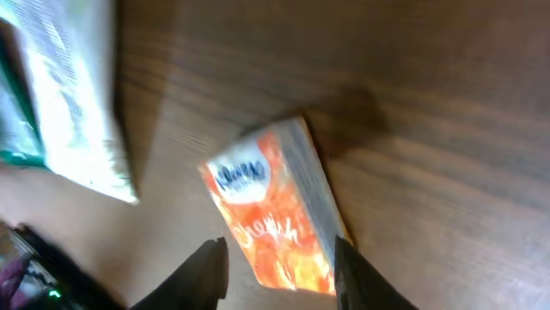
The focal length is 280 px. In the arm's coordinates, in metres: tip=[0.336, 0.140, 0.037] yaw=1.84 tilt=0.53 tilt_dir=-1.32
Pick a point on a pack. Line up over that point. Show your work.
Pack: pixel (275, 216)
Spot straight below the gripper: (307, 213)
Offset right in the image: about -0.014 m
Offset up in the image: about -0.005 m
Image right, in the arm's axes = (cos(yaw), sin(yaw)) = (cos(1.84), sin(1.84)) = (-0.266, 0.964)
Image up, in the arm's axes = (-sin(yaw), cos(yaw)) = (-0.964, -0.266)
Move = offset right * image right + offset up * image up = -0.014 * (-0.266, 0.964) + (-0.005) * (-0.964, -0.266) = (0.009, -0.012) m
New position = tip + move = (0.336, 0.140) + (0.009, -0.012) = (0.345, 0.128) m
Length of the move = sqrt(0.009^2 + (-0.012)^2) = 0.015 m
Lined up before the move (within 0.02 m)? 0.015 < 0.02, so yes
